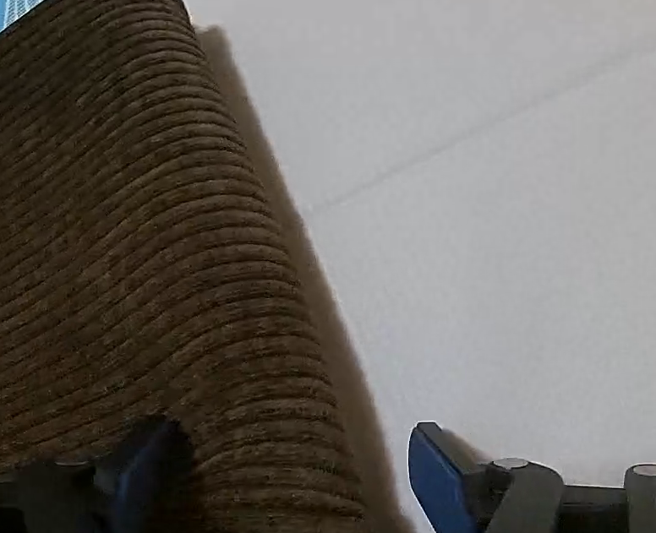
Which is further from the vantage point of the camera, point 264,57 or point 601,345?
point 264,57

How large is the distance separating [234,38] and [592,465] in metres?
0.243

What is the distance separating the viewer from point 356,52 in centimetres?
26.3

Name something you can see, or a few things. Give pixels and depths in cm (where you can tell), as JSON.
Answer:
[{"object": "pants", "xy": [31, 259]}, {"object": "bed cover", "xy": [598, 124], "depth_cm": 21.6}]

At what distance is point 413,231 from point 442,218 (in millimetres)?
11

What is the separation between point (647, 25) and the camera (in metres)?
0.227

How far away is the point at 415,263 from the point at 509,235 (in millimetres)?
34

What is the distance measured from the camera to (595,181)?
0.681 ft

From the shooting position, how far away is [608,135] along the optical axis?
213 millimetres

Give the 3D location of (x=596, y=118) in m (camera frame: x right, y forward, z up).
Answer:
(0.101, 0.217, 0.056)

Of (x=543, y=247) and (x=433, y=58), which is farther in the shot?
(x=433, y=58)

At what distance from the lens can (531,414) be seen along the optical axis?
0.601 feet

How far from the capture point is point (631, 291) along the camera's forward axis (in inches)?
7.46

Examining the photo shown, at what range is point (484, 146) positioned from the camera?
22.6 cm

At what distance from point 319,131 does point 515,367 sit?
0.122 meters

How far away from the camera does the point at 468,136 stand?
22.9 centimetres

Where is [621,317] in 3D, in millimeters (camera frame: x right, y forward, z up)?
(95, 188, -16)
